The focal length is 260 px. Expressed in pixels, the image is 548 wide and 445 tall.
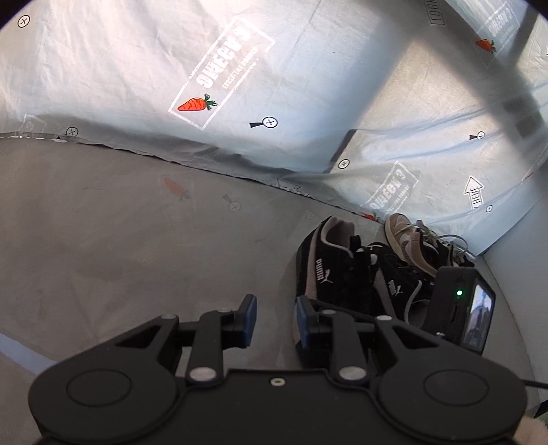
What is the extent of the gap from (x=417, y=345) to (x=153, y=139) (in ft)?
1.653

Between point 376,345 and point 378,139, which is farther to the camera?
point 378,139

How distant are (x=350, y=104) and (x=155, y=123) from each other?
0.364 meters

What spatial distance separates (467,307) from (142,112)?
21.26 inches

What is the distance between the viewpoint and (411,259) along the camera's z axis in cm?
42.0

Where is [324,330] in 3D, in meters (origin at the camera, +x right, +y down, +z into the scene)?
(0.018, 0.037, 0.095)

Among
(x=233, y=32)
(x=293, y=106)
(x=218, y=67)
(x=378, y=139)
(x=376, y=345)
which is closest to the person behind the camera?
(x=376, y=345)

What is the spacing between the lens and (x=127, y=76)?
1.074 ft

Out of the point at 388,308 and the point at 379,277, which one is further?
the point at 379,277

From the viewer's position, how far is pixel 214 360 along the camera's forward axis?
66 mm

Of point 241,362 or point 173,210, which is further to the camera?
point 173,210

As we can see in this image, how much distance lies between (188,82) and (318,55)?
0.224 m

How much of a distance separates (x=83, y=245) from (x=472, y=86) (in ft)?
2.402

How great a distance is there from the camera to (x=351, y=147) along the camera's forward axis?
1.602ft

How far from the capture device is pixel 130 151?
0.393 metres

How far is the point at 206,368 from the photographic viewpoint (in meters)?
0.062

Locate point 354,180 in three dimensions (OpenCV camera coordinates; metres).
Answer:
(0.166, -0.125, 0.535)

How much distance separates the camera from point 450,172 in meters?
0.528

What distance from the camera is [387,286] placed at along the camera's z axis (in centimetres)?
34.6

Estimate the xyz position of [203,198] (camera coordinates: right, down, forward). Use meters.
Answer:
(-0.120, -0.061, 0.388)

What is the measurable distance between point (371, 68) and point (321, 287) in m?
0.372

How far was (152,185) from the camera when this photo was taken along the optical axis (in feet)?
1.190

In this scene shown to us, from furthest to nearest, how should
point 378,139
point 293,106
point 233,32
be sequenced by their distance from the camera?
point 378,139 → point 293,106 → point 233,32
